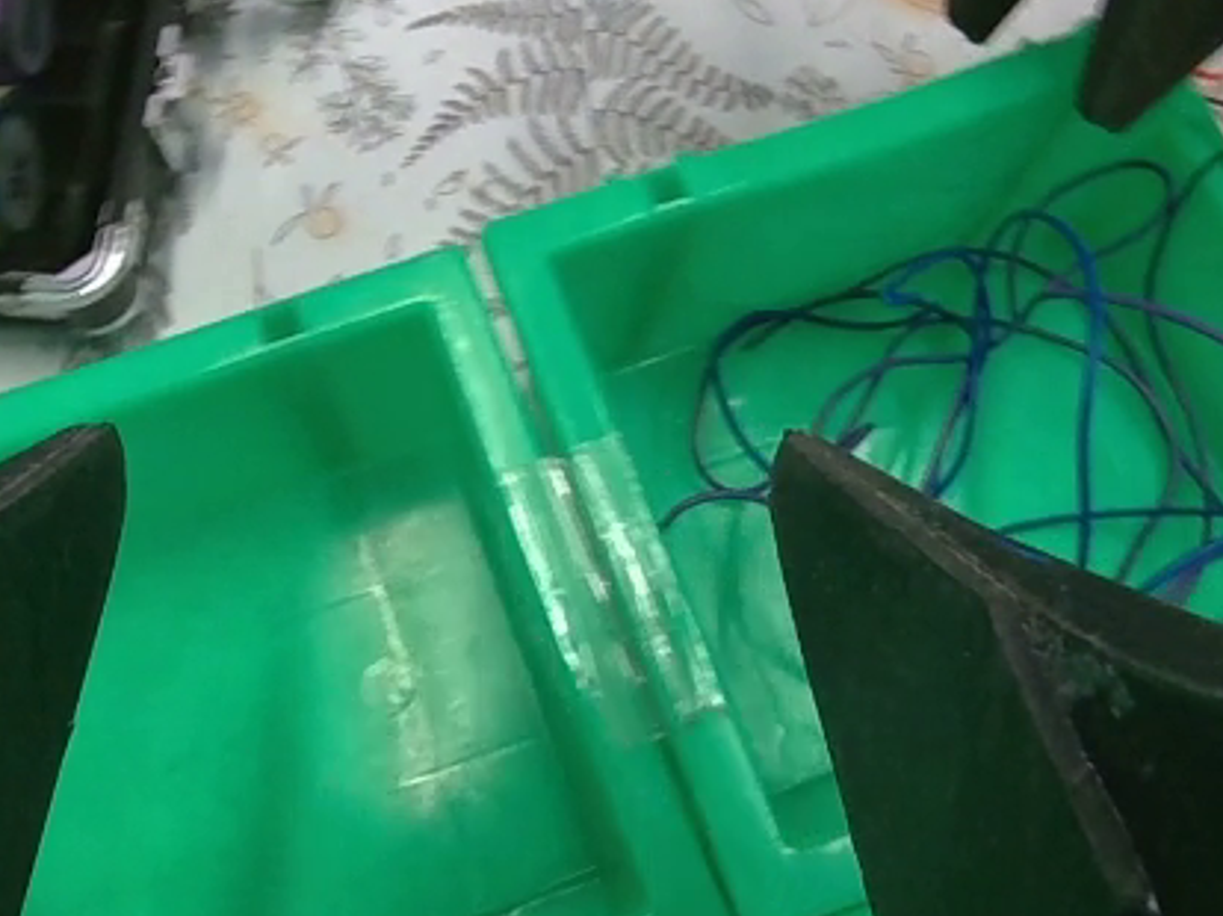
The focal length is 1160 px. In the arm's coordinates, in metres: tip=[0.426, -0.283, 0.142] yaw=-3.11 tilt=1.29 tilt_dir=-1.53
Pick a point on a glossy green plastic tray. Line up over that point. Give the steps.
Glossy green plastic tray: pixel (621, 279)
Where the gripper would land: (474, 614)
Gap right in the picture ≈ 0.031 m
Gap up in the picture ≈ 0.054 m
Picture right, in the arm's axes = (cos(yaw), sin(yaw)) = (cos(-3.11), sin(-3.11)) = (-1.000, -0.032)
Picture up, in the arm's axes = (-sin(yaw), cos(yaw)) = (0.032, -1.000)
Move = gap right * picture right + gap up * picture up = 0.031 * (-1.000, -0.032) + 0.054 * (0.032, -1.000) = (-0.029, -0.055) m
Goal = tip + move = (0.426, -0.283) + (-0.029, -0.055) = (0.397, -0.338) m
Distance to move = sqrt((-0.029)^2 + (-0.055)^2) = 0.062 m
Already lined up (within 0.02 m)? 0.062 >= 0.02, so no
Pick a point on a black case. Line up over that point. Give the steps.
Black case: pixel (72, 273)
Where the gripper would land: (474, 614)
Gap right in the picture ≈ -0.087 m
Gap up in the picture ≈ 0.068 m
Picture right, in the arm's axes = (cos(yaw), sin(yaw)) = (cos(-3.11), sin(-3.11)) = (-1.000, -0.032)
Picture up, in the arm's axes = (-sin(yaw), cos(yaw)) = (0.032, -1.000)
Move = gap right * picture right + gap up * picture up = -0.087 * (-1.000, -0.032) + 0.068 * (0.032, -1.000) = (0.089, -0.065) m
Goal = tip + move = (0.426, -0.283) + (0.089, -0.065) = (0.515, -0.348) m
Distance to move = sqrt(0.089^2 + (-0.065)^2) = 0.110 m
Already lined up (within 0.02 m)? 0.110 >= 0.02, so no
